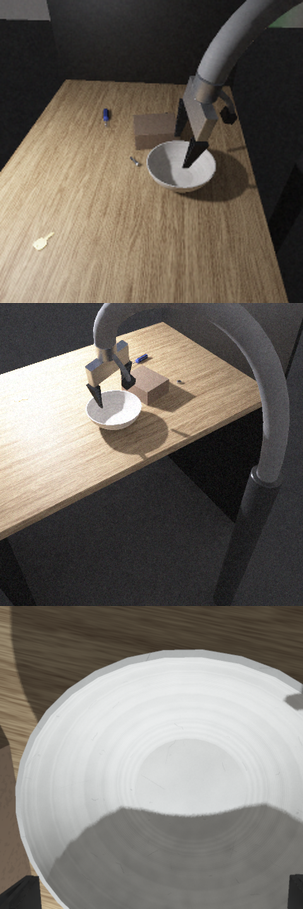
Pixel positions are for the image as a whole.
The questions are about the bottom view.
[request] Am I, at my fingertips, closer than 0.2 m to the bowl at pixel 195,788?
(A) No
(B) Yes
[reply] (B) Yes
